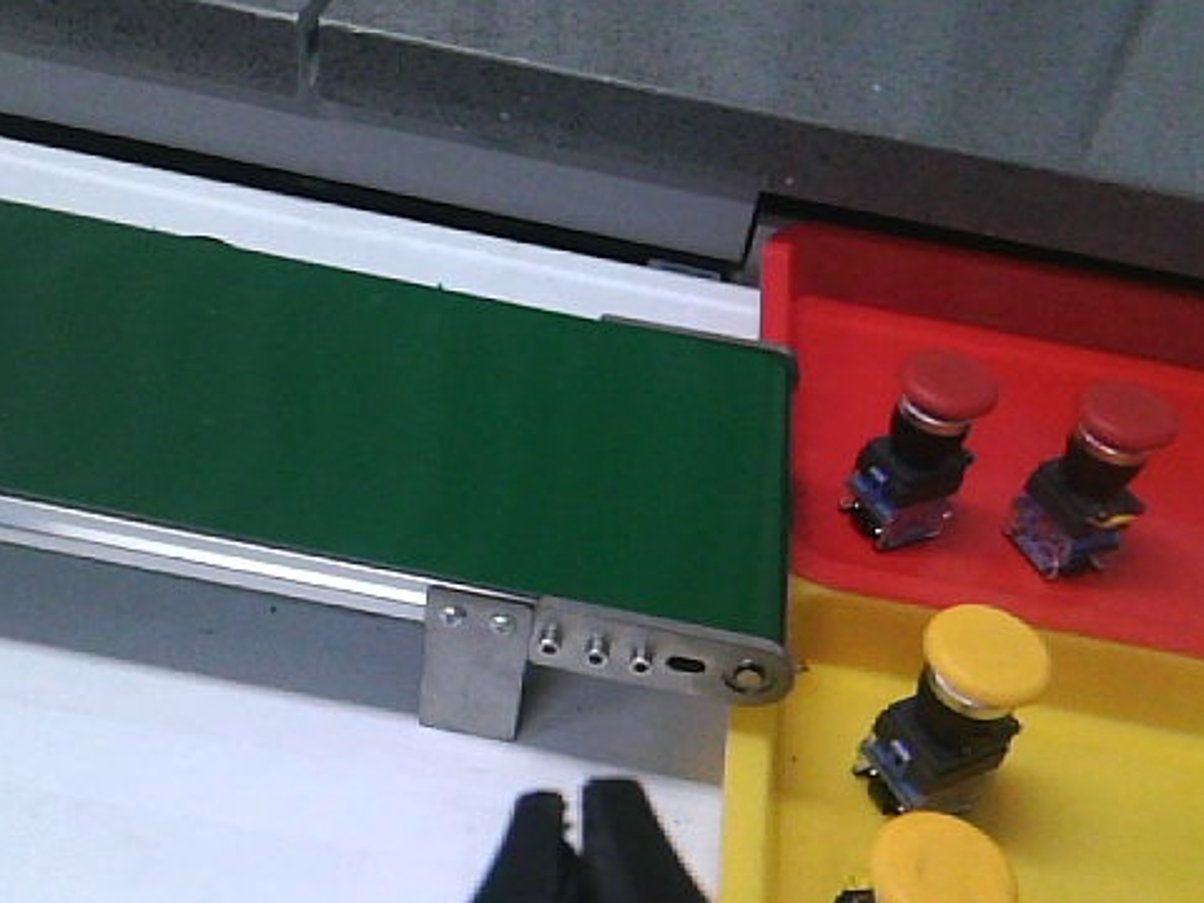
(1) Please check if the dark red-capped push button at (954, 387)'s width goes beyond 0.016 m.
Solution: Yes.
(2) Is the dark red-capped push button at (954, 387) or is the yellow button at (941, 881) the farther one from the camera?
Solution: The dark red-capped push button.
